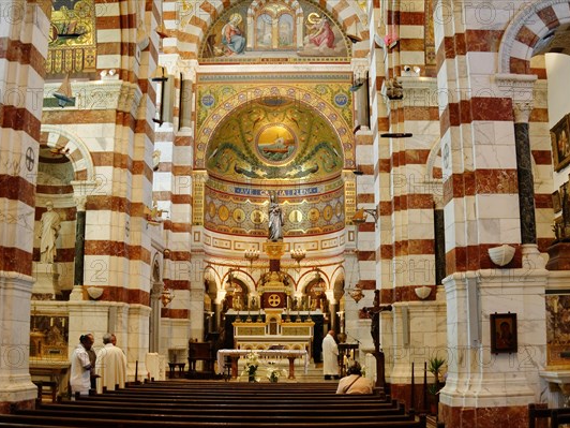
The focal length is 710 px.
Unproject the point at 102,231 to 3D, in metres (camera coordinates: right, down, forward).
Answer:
(-3.73, 0.35, 14.37)

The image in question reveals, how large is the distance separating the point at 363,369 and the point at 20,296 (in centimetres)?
967

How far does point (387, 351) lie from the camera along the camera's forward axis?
1523 cm

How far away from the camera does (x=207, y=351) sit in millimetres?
22903

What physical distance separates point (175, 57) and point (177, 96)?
1369 mm

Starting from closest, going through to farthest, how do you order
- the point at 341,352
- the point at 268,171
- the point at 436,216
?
1. the point at 436,216
2. the point at 341,352
3. the point at 268,171

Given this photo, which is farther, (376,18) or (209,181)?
(209,181)

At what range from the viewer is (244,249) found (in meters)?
29.1

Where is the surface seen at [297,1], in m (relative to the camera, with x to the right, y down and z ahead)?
(0.48, -8.33, 27.71)

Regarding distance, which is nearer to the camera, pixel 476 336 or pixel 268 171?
pixel 476 336

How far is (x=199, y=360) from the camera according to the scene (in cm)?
2449

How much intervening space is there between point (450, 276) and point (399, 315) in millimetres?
4735

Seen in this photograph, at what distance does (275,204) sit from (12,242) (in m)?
19.6

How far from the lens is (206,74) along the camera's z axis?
26.9 metres

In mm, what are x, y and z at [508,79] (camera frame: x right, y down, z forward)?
(3123, -1872, 9883)

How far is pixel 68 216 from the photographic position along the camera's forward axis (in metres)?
16.2

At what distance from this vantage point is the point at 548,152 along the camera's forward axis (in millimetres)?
12254

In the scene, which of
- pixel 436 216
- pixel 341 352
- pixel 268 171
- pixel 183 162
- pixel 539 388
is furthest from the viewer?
pixel 268 171

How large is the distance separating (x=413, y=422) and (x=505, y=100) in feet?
16.7

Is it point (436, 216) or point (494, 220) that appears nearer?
point (494, 220)

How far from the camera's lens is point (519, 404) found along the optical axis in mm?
9007

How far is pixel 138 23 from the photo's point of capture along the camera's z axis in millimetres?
15390

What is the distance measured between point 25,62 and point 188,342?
1502 cm
